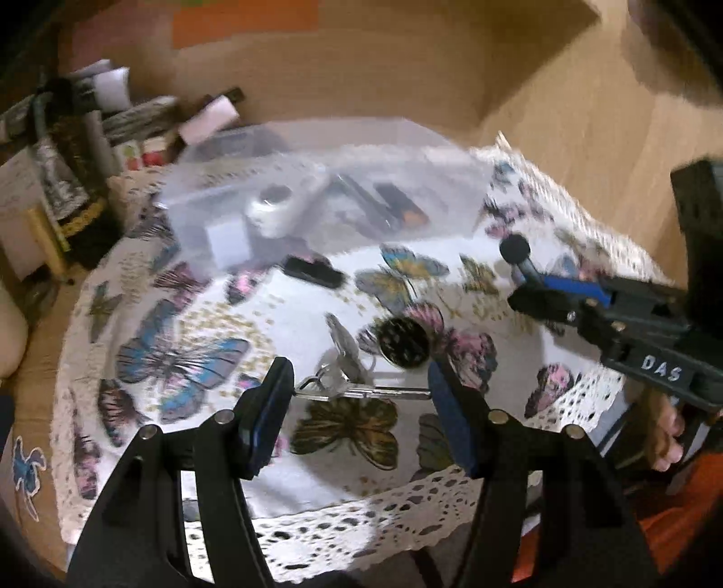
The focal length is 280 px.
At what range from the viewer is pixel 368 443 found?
123 millimetres

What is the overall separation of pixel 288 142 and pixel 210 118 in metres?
0.104

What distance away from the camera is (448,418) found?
0.086m

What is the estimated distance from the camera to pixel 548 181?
32.6 cm

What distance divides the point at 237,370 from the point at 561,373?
213mm

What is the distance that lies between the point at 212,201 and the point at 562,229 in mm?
391

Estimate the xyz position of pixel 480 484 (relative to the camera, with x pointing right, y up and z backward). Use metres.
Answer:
(0.061, -0.098, -0.107)

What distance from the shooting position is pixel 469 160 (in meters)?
0.220

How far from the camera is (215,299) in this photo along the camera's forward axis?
17.3 centimetres

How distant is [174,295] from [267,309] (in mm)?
77

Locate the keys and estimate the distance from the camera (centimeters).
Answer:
(348,371), 15.0 centimeters

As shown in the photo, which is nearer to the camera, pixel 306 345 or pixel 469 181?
pixel 306 345

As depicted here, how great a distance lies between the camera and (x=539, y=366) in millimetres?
159

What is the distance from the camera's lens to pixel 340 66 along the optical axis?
303 millimetres

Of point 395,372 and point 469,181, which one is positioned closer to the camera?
point 395,372

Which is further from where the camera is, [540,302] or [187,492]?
[540,302]

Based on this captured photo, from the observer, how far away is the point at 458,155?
0.760 ft

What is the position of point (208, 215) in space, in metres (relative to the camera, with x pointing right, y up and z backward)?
(-0.095, 0.048, -0.150)
